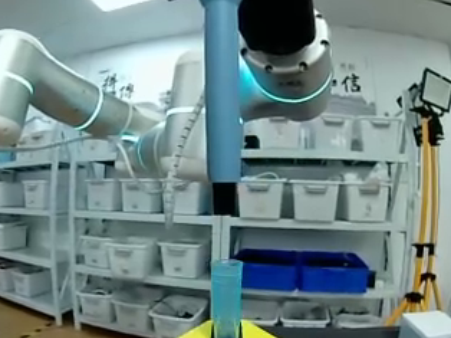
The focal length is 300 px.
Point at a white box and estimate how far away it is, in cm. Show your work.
Position in the image: (186, 259)
Edges: (183, 240), (183, 276)
Size in the image = 276 - 240 = 36 px
True size: about 24.2 cm
Distance from the camera = focal length * true size / size in the image = 300 * 24.2 / 36 = 201.7 cm
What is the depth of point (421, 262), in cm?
146.8
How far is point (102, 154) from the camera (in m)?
2.077
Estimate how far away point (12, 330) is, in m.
1.839
